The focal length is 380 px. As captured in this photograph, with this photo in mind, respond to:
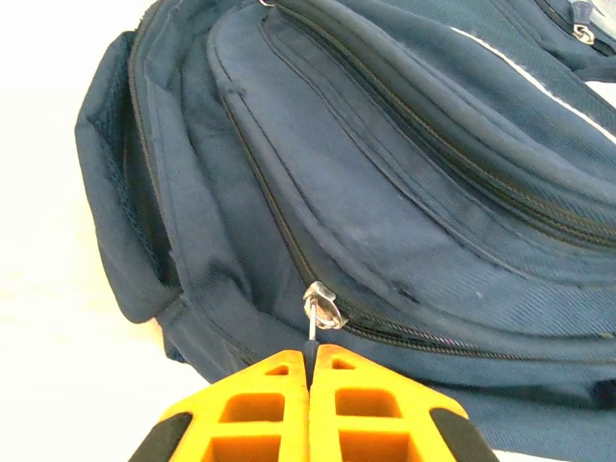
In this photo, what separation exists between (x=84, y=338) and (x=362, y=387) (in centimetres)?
18.6

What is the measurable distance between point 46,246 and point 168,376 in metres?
0.104

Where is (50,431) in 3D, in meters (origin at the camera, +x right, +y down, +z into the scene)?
(-0.126, 0.101, 0.184)

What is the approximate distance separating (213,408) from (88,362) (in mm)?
169

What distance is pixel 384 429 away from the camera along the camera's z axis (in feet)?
0.191

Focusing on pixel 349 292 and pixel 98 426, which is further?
pixel 98 426

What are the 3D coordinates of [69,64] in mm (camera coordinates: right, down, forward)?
(-162, -114, 256)

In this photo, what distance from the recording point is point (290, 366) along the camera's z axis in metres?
0.081

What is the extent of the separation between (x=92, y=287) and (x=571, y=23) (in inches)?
15.15

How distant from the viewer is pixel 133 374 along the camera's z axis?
198mm

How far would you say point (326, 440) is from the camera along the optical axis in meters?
0.056

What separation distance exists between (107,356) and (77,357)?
0.015 metres

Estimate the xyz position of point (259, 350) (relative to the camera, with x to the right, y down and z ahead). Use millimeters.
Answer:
(-14, 37, 114)

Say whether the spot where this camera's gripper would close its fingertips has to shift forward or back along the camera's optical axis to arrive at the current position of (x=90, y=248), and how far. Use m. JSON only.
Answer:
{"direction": "forward", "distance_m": 0.123}

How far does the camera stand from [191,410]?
0.212 feet

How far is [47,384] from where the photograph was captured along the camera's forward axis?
0.627 ft

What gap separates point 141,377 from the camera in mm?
198

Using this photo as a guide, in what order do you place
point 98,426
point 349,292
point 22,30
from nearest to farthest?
point 349,292
point 98,426
point 22,30

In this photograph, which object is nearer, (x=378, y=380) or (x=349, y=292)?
(x=378, y=380)

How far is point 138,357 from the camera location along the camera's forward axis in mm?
201

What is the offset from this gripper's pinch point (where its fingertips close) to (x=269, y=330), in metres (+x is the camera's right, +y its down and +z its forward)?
(-0.011, -0.004, 0.019)

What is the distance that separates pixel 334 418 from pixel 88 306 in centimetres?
19.2

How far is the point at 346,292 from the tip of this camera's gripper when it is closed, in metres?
0.021

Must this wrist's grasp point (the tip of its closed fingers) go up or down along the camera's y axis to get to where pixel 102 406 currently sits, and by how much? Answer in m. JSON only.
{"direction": "down", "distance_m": 0.057}

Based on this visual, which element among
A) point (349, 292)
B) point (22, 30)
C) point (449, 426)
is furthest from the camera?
point (22, 30)

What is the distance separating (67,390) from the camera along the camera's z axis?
0.628 ft

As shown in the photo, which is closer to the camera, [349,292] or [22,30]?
[349,292]
